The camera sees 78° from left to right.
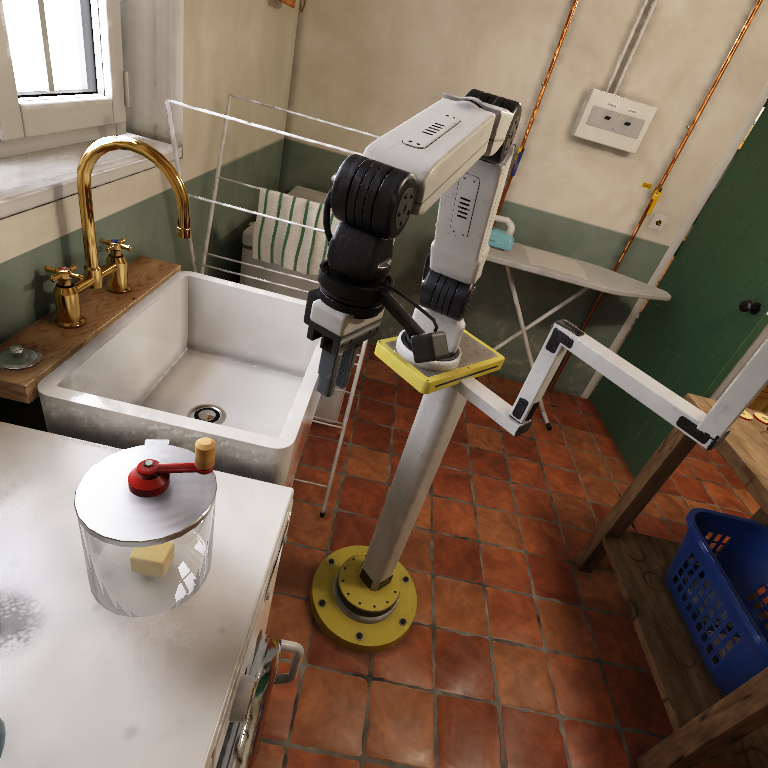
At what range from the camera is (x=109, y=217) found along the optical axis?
1.095 m

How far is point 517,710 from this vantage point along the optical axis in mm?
1436

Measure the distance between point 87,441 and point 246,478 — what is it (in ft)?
0.896

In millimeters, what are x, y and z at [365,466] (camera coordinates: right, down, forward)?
(-83, 372, 2134)

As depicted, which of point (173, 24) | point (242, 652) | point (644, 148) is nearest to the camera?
point (242, 652)

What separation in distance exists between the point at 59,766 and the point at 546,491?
2146mm

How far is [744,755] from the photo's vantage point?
4.154 ft

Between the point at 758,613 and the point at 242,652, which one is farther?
the point at 758,613

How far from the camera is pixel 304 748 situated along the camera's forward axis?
1232 mm

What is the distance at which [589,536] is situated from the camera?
2117mm

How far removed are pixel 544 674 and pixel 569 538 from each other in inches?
26.03

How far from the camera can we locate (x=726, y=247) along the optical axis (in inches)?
89.23

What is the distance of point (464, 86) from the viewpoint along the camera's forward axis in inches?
89.02

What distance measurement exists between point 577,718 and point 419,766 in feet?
1.778

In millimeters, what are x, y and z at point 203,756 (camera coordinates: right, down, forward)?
(-191, 394, 500)

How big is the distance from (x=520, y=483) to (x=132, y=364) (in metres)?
1.814

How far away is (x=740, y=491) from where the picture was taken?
2.706 metres

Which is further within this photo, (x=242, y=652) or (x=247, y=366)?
(x=247, y=366)

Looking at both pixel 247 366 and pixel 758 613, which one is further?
pixel 758 613

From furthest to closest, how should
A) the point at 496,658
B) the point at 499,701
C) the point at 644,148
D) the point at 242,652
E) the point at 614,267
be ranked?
the point at 614,267, the point at 644,148, the point at 496,658, the point at 499,701, the point at 242,652

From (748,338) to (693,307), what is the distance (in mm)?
407

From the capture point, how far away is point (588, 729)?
4.728ft

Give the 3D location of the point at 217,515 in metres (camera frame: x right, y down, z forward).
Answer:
(-0.262, 0.207, 0.744)
